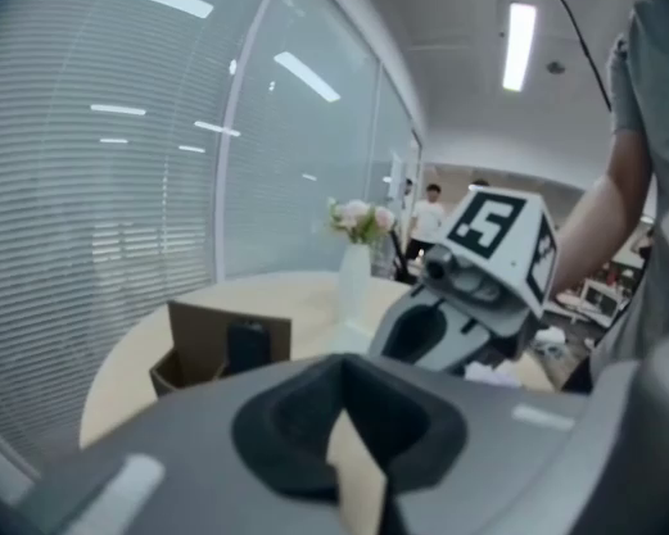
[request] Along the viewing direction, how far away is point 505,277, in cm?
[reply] Roughly 8.7 centimeters.
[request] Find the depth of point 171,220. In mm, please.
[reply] The depth is 478 millimeters.
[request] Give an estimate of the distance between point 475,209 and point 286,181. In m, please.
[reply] Straight line: 0.803 meters.
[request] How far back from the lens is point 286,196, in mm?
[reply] The camera is 812 millimeters from point 286,196.
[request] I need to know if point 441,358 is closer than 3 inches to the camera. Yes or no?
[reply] No.
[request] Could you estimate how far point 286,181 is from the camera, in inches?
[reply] I'd estimate 30.9 inches.
